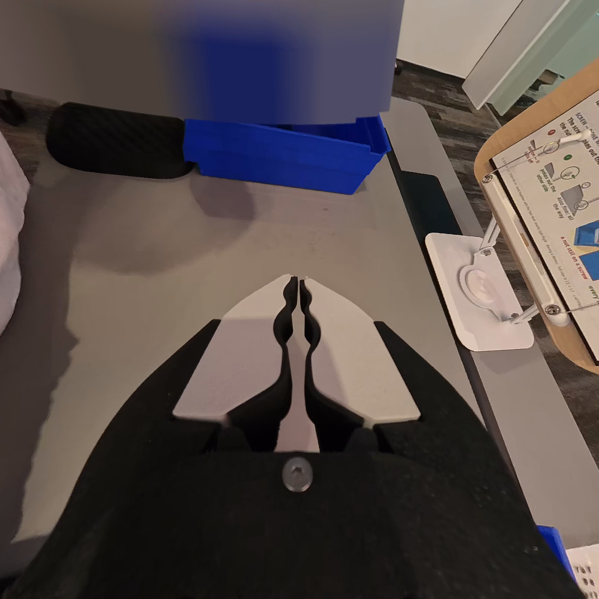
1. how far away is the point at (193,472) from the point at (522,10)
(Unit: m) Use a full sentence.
The point at (193,472) lies at a distance from the point at (522,10) of about 3.849 m.
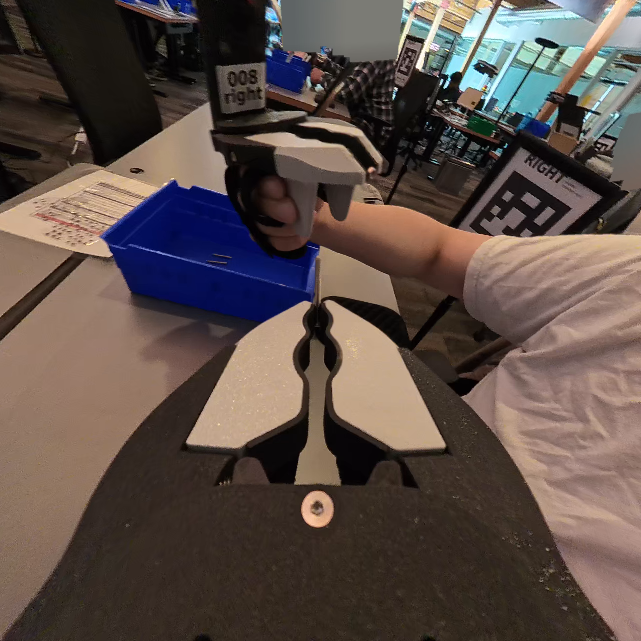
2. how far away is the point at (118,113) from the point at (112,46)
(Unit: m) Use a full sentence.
The point at (118,113) lies at a distance from the point at (112,46) of about 0.213 m.
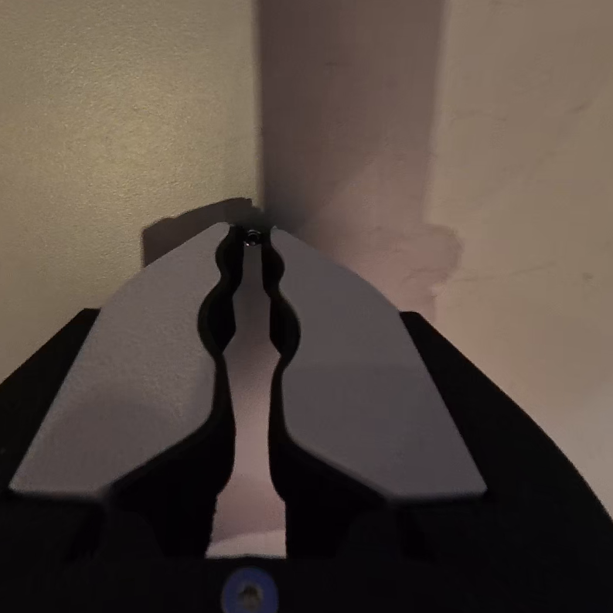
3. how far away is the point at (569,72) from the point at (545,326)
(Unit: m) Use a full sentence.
The point at (569,72) lies at a distance from the point at (545,326) of about 0.081 m.
